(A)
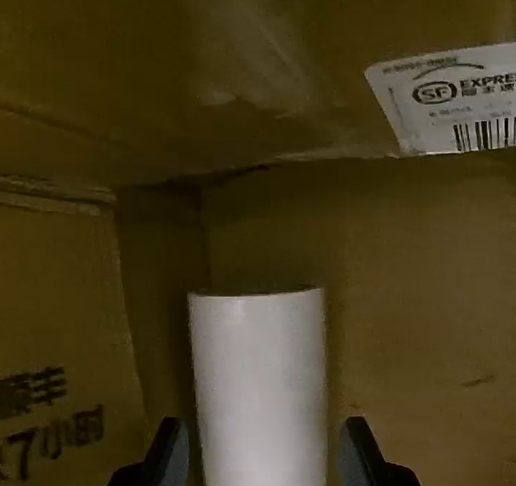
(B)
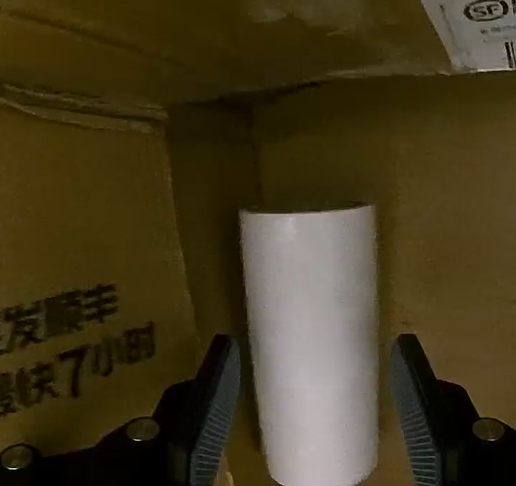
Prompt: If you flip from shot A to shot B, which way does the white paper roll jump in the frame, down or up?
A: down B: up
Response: B

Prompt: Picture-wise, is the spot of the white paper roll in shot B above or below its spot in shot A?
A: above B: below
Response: A

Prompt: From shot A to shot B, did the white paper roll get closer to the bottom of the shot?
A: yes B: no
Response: B

